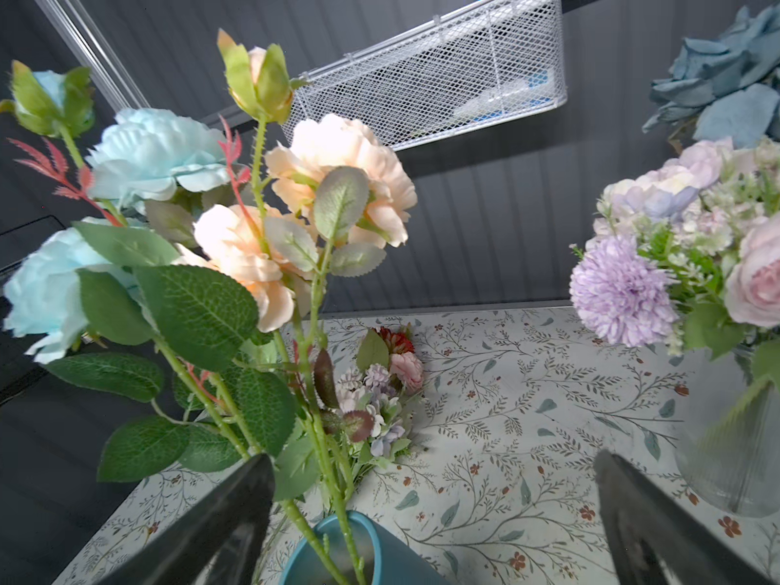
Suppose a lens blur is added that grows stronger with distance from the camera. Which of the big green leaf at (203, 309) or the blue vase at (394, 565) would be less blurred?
the big green leaf
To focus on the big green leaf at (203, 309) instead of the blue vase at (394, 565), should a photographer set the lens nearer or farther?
nearer
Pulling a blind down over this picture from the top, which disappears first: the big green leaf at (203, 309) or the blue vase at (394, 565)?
the big green leaf
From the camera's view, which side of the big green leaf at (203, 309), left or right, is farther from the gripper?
left
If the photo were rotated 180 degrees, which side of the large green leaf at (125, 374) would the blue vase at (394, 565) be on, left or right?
left
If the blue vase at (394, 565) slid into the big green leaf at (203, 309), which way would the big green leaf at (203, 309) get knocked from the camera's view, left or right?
left
